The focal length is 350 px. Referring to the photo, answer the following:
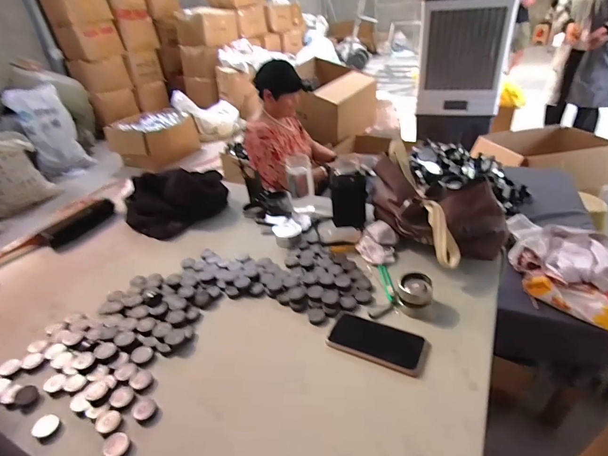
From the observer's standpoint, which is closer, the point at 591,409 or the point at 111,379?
the point at 111,379

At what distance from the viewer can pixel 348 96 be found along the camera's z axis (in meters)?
2.16

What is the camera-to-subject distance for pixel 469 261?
0.75 metres

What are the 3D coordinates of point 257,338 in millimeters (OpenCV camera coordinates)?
(-84, 205, 661)

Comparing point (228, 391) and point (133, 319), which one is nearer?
point (228, 391)

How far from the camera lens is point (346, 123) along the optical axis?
2.31 meters

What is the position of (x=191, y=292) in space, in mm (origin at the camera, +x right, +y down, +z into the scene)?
(-236, 136, 759)

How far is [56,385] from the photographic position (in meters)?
0.61

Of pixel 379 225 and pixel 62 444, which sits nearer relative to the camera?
pixel 62 444

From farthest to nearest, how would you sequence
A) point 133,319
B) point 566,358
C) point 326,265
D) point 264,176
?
point 264,176 → point 566,358 → point 326,265 → point 133,319

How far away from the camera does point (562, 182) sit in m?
1.24

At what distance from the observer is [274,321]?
27.07 inches

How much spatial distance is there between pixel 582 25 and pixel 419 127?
1.08 metres

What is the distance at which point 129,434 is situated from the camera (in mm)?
532

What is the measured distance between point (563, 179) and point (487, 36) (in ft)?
4.42

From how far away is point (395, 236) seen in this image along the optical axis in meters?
0.83

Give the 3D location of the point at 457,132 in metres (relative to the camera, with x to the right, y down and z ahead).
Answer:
(1.074, -0.665, 2.403)

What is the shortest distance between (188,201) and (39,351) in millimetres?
485

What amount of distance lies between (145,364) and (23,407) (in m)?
0.18

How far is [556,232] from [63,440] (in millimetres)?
1250

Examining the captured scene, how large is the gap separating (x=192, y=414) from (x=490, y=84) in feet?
8.20

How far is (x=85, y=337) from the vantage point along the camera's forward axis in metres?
0.68

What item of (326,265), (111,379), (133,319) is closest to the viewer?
(111,379)
